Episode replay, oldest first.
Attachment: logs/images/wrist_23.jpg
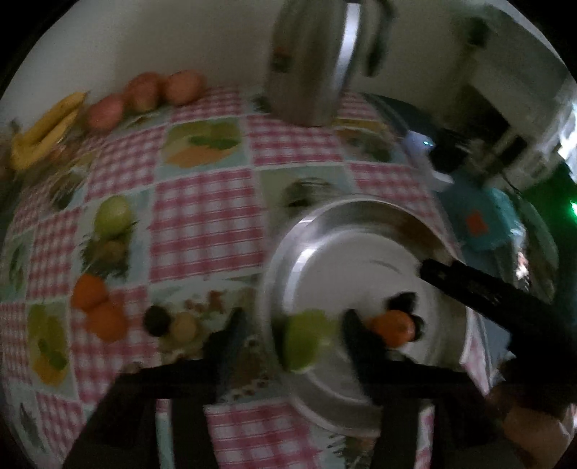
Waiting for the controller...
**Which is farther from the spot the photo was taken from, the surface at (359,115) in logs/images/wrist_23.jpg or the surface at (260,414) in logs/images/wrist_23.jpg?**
the surface at (359,115) in logs/images/wrist_23.jpg

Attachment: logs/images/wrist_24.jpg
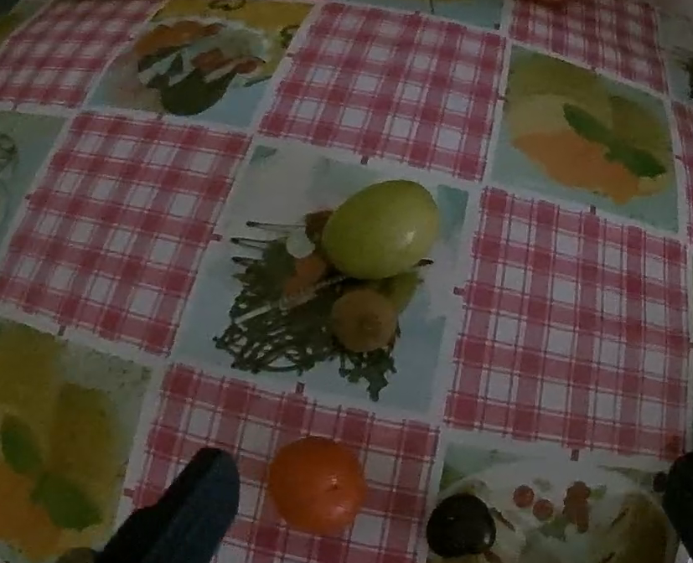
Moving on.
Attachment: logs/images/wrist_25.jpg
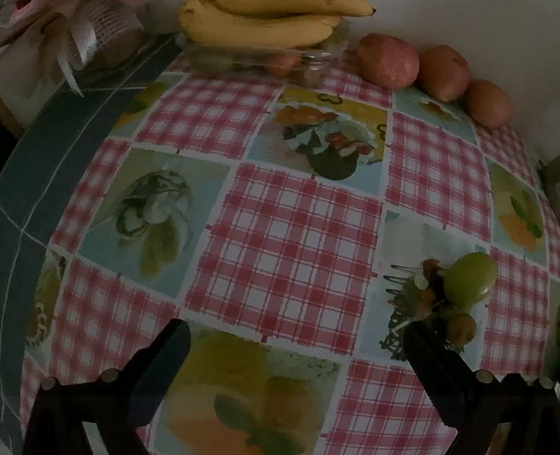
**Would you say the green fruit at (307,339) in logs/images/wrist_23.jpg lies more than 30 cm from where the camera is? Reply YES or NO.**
NO

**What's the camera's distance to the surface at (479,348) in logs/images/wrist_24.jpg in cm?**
~22 cm

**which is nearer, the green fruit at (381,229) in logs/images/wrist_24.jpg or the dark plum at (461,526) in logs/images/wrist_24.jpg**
the dark plum

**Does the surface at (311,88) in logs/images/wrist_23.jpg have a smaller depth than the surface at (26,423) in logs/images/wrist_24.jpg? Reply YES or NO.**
NO

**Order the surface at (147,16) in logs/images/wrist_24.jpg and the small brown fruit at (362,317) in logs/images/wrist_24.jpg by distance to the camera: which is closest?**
the small brown fruit at (362,317) in logs/images/wrist_24.jpg

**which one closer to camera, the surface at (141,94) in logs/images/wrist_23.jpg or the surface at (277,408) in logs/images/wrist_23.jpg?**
the surface at (277,408) in logs/images/wrist_23.jpg

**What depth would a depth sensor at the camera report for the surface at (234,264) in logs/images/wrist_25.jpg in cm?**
~18 cm

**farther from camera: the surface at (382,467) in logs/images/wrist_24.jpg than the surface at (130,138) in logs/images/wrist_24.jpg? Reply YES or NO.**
NO

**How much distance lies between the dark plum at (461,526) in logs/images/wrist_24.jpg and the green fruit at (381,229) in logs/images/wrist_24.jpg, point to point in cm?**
~12 cm

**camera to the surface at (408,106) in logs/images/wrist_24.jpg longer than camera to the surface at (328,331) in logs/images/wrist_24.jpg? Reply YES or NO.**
YES

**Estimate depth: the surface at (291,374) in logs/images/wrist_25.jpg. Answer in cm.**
~15 cm

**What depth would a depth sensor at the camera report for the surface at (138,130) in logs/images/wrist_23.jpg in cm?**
~25 cm

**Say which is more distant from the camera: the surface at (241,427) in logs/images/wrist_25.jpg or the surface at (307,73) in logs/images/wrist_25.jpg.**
the surface at (307,73) in logs/images/wrist_25.jpg

